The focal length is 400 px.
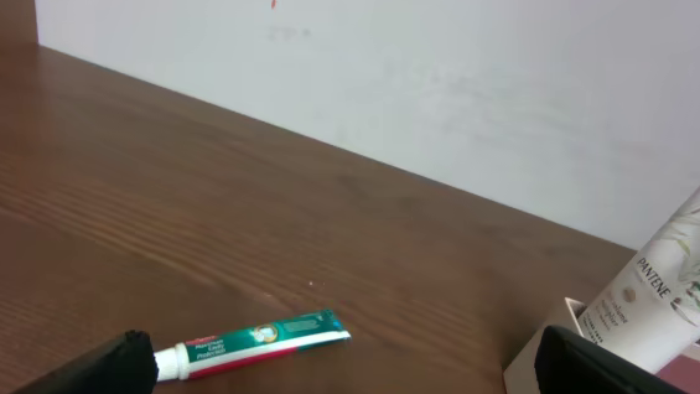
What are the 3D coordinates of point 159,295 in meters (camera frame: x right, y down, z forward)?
(-0.142, 0.073, 0.292)

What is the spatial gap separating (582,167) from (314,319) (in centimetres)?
47.1

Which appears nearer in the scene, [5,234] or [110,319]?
[110,319]

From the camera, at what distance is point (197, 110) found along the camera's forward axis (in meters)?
0.572

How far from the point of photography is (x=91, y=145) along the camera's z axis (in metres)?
0.423

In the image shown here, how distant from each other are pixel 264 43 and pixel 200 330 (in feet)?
1.346

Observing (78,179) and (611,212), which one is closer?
(78,179)

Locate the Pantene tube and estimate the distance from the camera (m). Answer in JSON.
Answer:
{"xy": [668, 294], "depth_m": 0.222}

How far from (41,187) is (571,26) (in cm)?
59.8

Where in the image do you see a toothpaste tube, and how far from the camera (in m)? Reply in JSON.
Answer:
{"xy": [253, 343], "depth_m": 0.263}

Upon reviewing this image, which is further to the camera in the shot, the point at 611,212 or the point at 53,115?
the point at 611,212

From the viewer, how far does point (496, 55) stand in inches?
20.56

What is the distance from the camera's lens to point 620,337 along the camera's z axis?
0.239 m

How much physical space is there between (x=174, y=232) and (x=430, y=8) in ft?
1.312

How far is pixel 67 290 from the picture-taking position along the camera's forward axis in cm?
27.1

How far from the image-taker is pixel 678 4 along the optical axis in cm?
47.5

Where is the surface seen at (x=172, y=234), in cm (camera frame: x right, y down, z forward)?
(-15.7, 3.4, 35.0)

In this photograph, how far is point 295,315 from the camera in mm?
318

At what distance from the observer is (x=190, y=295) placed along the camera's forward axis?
300 millimetres
